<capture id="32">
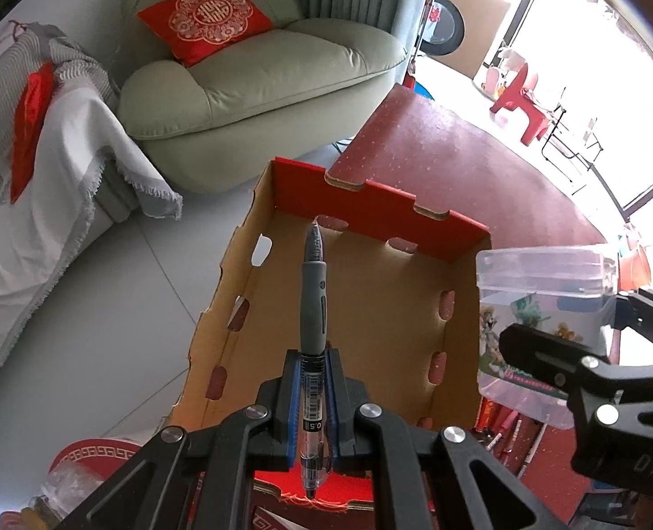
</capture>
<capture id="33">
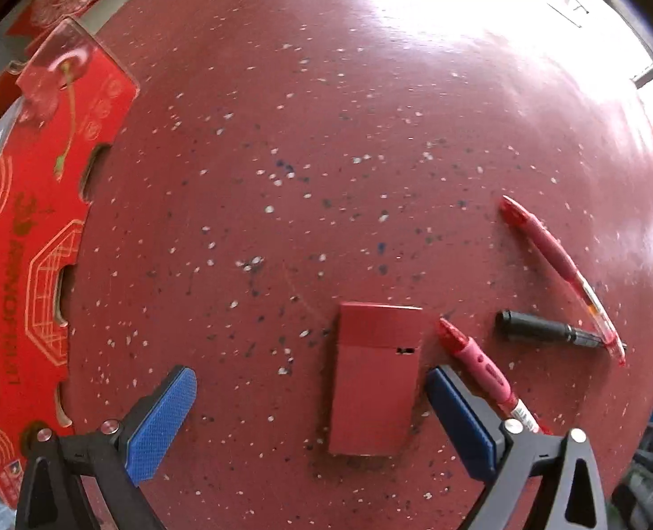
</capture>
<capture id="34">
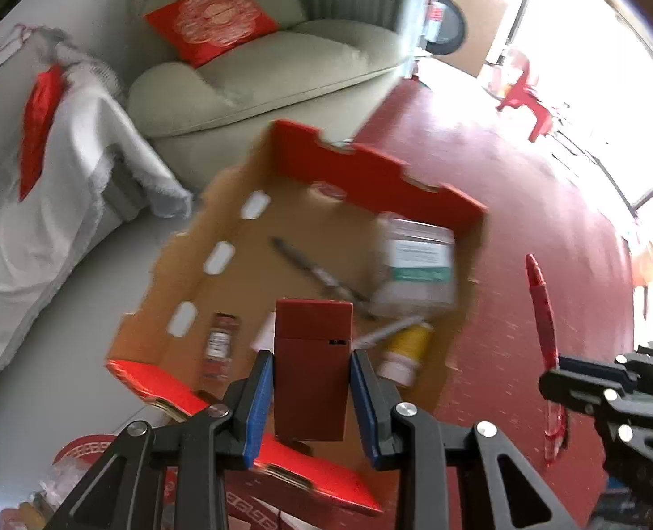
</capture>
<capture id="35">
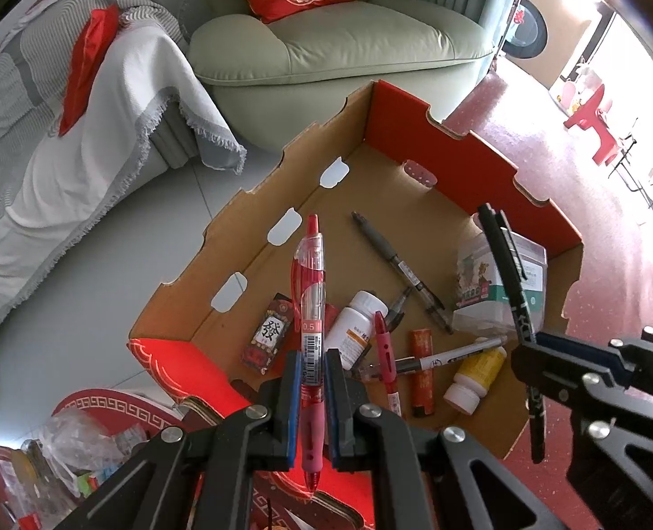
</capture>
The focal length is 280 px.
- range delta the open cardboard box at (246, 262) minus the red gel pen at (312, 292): 10.7 centimetres
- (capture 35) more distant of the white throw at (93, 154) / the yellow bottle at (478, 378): the white throw
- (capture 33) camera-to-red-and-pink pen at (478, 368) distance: 9.9 centimetres
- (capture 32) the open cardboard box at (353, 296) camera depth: 29.4 centimetres
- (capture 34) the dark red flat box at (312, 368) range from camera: 10.7 centimetres
